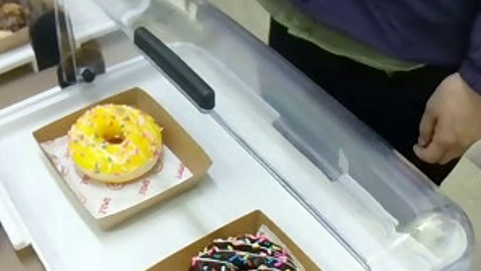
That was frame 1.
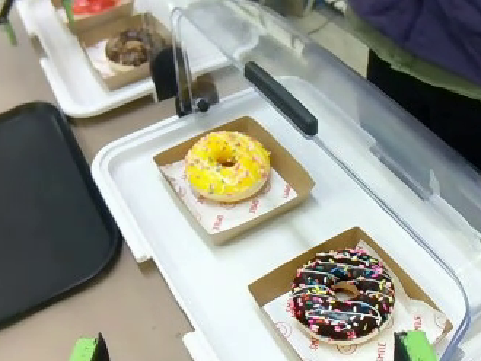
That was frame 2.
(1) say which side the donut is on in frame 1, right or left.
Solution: Left
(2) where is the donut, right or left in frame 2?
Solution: Right
